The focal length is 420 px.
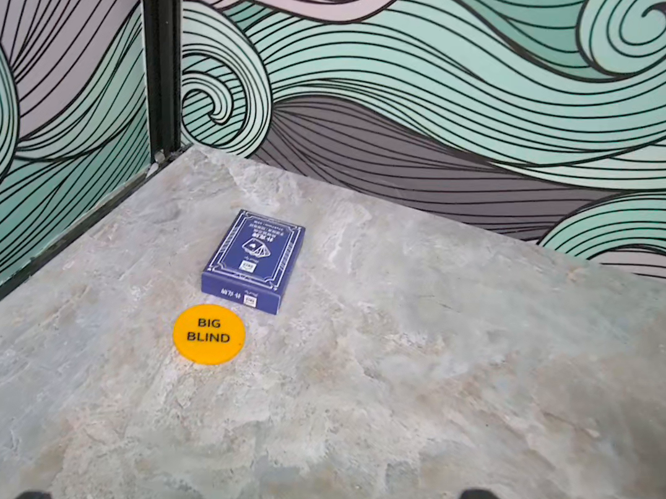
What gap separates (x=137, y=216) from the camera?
0.345m

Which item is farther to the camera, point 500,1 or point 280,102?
point 280,102

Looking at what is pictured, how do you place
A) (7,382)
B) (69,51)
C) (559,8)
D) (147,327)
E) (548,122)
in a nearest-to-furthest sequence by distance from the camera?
1. (7,382)
2. (147,327)
3. (69,51)
4. (559,8)
5. (548,122)

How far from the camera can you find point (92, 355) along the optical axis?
0.752 ft

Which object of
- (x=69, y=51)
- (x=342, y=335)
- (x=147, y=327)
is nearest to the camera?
(x=147, y=327)

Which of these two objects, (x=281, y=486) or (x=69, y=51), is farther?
(x=69, y=51)

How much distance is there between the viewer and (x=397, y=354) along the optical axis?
296 mm

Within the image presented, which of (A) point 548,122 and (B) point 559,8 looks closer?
(B) point 559,8

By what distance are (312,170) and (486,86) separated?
189mm

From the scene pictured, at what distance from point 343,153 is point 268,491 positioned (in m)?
0.365

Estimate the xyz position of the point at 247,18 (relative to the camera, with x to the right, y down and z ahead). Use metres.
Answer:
(-0.092, -0.224, 0.437)

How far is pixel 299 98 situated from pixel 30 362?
0.363 metres

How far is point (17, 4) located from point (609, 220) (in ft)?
1.827

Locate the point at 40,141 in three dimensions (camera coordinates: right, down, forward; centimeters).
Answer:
(-24.9, -8.7, 32.0)

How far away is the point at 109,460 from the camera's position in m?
0.188

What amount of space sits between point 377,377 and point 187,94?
386mm

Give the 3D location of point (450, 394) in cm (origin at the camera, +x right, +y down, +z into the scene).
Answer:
(7.3, 8.8, 28.2)

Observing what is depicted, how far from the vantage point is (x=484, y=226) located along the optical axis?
19.58 inches

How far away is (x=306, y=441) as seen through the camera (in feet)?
0.746

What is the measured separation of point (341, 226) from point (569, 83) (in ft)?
0.772

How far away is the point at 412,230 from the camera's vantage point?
1.404 feet

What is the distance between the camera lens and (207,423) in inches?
8.61

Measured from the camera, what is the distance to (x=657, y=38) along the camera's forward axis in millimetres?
409
